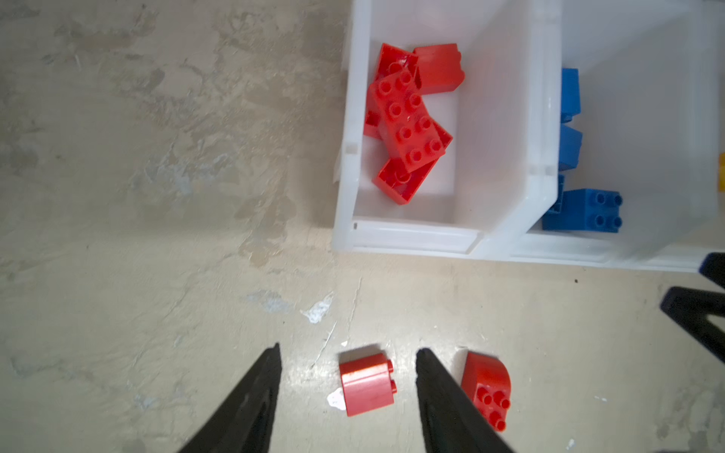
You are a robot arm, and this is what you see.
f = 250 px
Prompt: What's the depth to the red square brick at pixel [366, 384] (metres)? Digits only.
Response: 0.198

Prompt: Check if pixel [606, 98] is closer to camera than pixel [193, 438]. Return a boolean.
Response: False

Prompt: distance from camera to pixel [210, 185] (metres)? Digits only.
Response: 0.202

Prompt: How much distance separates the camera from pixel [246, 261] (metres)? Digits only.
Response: 0.203

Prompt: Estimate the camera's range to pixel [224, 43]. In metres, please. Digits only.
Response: 0.208

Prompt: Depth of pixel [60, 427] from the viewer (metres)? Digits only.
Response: 0.181

